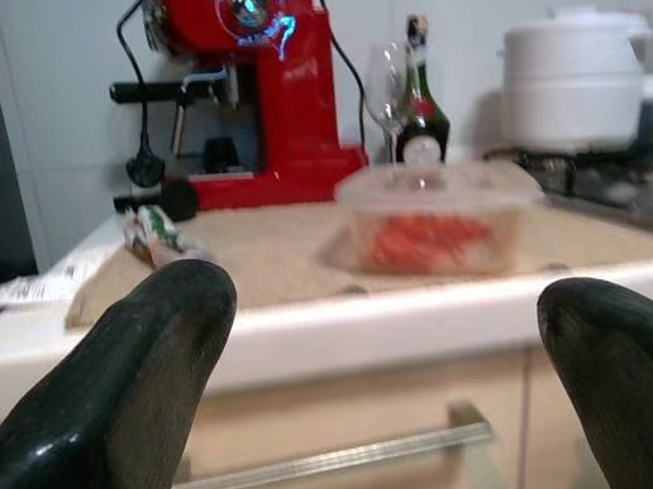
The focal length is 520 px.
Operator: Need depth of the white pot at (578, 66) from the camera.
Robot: 67.5 centimetres
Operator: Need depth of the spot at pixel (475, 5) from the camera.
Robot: 86.6 centimetres
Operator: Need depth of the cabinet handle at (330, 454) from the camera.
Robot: 32.4 centimetres
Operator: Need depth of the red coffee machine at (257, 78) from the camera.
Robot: 63.7 centimetres
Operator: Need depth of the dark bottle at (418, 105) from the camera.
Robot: 76.8 centimetres
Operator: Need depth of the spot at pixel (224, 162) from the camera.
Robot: 76.4 centimetres
